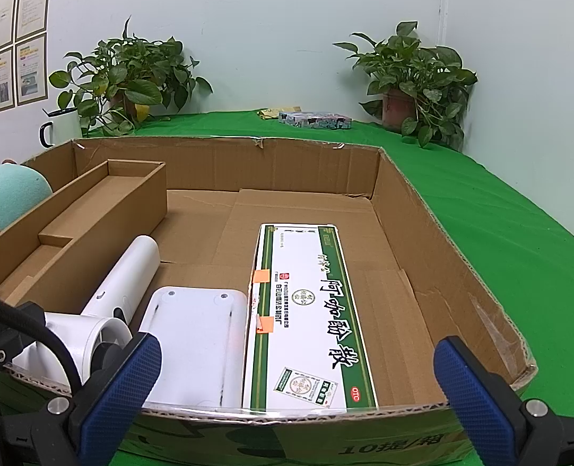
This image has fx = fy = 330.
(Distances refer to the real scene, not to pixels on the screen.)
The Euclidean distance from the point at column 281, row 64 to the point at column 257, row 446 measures 1.242 m.
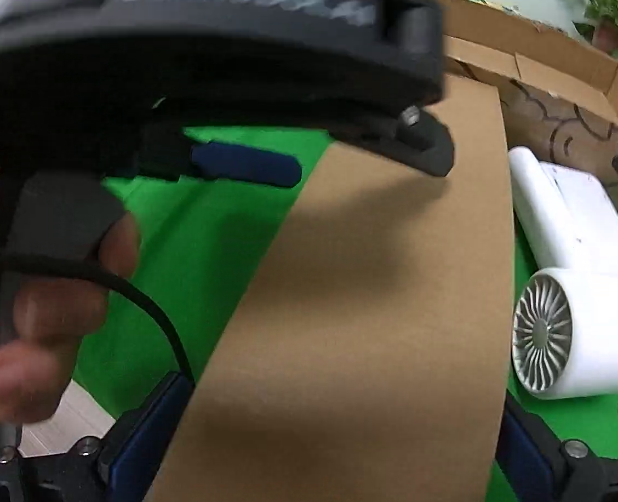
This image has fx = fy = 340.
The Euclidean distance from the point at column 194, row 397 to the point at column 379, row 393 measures 0.052 m.
